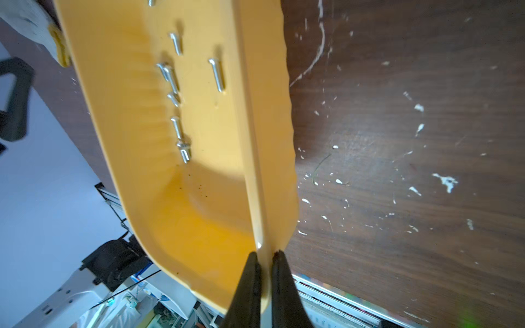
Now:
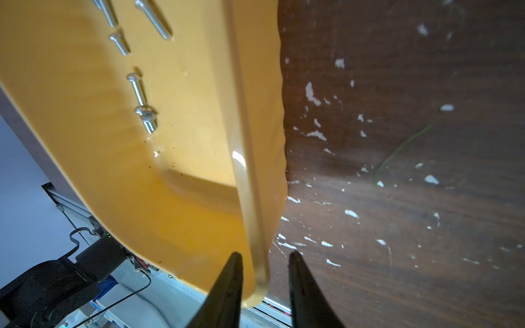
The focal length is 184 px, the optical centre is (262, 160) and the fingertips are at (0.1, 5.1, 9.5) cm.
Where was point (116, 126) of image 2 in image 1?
[158, 152]
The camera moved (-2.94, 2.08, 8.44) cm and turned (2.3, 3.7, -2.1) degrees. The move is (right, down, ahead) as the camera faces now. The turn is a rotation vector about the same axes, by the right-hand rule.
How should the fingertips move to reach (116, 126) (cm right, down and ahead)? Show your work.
In image 1: (158, 152)
Lens distortion: small
Corrected for the turn = (158, 152) rotated by (-2.3, -3.7, 2.1) degrees = (142, 155)
Parallax in y = 155 − 126 = 29 px
Pixels from centre = 155 − 160 = -5 px
Depth = (focal length × move down − pixels from centre × move ahead) ÷ parallax = (184 × 2.08 − (-5) × 8.44) ÷ 29 = (382.72 − (-42.2)) ÷ 29 = 424.92 ÷ 29 = 14.7 cm
Right of the camera = (x − centre x) × depth ÷ focal length = (116 − 262) × 14.7 ÷ 184 = -11.7 cm
Down from the camera = (y − centre y) × depth ÷ focal length = (126 − 160) × 14.7 ÷ 184 = -2.7 cm
From the fingertips = (right, down, depth) − fingertips = (-11.7, -2.7, 14.7) − (0.1, 5.1, 9.5) = (-11.8, -7.8, 5.2) cm
Is that point where the fingertips would close? no
